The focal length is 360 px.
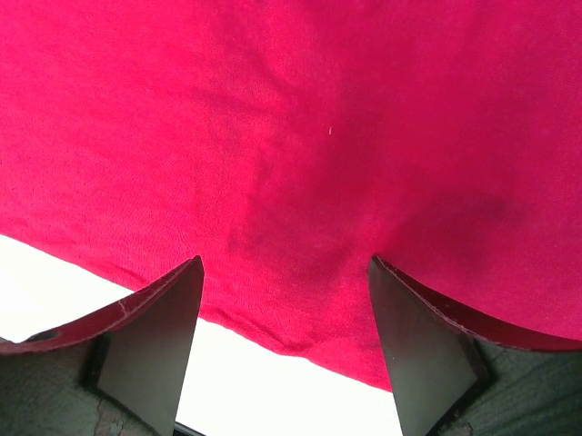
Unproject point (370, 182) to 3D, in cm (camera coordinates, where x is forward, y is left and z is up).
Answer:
(13.9, -3.2, 1.4)

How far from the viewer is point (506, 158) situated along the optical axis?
0.402 ft

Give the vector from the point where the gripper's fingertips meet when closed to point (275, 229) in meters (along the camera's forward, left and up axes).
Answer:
(0.010, 0.004, 0.016)

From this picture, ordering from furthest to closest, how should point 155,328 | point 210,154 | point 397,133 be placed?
1. point 210,154
2. point 397,133
3. point 155,328

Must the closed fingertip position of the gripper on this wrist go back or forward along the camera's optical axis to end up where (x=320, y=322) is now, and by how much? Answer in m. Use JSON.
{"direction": "forward", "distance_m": 0.020}

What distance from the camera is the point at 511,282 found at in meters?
0.137

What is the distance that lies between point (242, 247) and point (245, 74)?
0.249 feet

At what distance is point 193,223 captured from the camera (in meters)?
0.170

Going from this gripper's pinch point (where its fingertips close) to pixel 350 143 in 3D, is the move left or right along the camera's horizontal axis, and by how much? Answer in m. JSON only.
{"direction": "right", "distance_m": 0.025}

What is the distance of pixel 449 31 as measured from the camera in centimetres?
11.5

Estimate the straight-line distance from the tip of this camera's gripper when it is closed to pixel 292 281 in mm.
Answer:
19

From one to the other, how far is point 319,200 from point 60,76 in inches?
5.29

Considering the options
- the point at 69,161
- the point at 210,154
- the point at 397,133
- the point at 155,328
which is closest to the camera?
the point at 155,328

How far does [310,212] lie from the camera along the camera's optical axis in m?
0.151

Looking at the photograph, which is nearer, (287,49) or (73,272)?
(287,49)

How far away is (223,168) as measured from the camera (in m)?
0.156

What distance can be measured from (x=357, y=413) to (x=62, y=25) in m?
0.235

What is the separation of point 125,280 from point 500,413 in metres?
0.189

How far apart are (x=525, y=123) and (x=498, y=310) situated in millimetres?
73

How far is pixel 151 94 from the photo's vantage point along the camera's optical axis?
15.4 cm

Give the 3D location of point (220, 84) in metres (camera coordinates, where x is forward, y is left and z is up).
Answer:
(0.143, 0.028, 0.055)

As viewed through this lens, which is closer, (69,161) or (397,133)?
(397,133)

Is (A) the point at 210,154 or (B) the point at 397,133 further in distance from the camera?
(A) the point at 210,154

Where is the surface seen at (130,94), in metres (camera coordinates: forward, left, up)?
(0.157, 0.071, 0.055)

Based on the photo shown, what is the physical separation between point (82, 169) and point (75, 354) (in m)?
0.144

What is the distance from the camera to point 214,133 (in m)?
0.151

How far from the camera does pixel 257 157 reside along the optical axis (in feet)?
0.490
